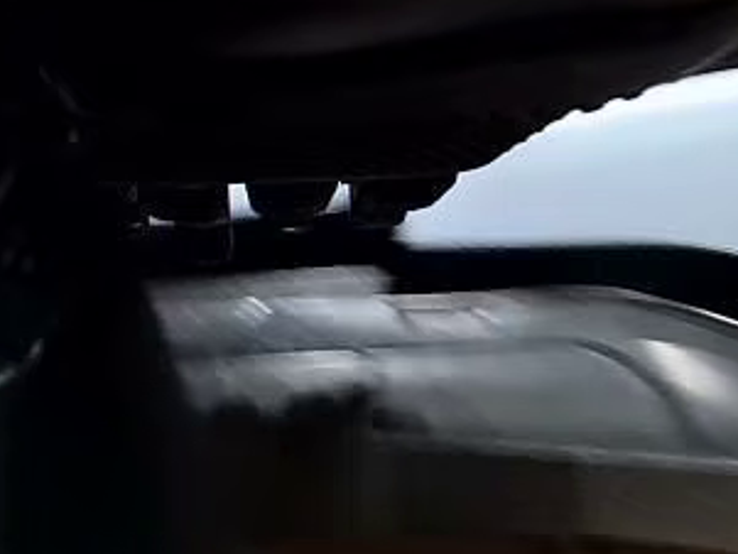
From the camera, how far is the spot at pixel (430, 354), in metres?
approx. 0.161m
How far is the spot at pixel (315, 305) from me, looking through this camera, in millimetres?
approx. 171mm
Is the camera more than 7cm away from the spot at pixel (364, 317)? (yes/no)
yes
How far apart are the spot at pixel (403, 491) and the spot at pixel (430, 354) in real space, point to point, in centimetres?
approx. 3.0cm
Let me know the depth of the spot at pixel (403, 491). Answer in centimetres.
approx. 14.6cm
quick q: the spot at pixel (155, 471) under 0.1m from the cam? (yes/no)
yes
